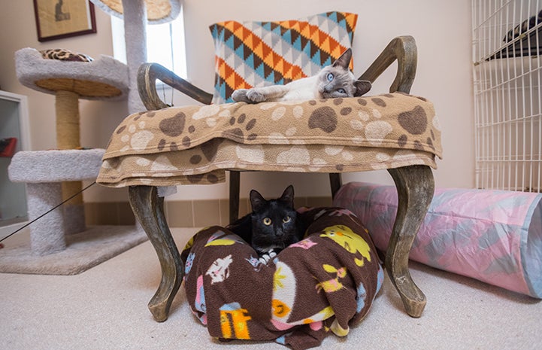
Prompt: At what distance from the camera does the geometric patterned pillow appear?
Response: approx. 41.4 in

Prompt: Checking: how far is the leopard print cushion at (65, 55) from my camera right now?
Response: approx. 40.5 in

